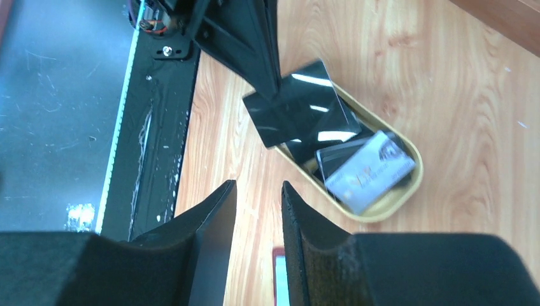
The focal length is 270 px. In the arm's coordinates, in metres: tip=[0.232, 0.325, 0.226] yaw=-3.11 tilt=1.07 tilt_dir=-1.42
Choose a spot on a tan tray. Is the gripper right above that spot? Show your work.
Tan tray: at (368, 215)
Spot straight below the gripper: (299, 197)
Gap right in the picture ≈ 0.080 m
Gap up in the picture ≈ -0.021 m
Picture right, in the arm's axes = (cos(yaw), sin(yaw)) = (cos(-3.11), sin(-3.11)) = (-1.000, -0.032)
Picture up, in the arm's axes = (-sin(yaw), cos(yaw)) = (0.032, -1.000)
Move = gap right × picture right + gap up × picture up = 0.080 × (-1.000, -0.032) + (-0.021) × (0.032, -1.000) = (-0.081, 0.018) m
New position = tip + move = (0.232, 0.325) + (-0.081, 0.018) = (0.151, 0.343) m
Distance to move = √((-0.081)² + 0.018²) = 0.083 m
Lined up (within 0.02 m)? 0.083 ≥ 0.02, so no
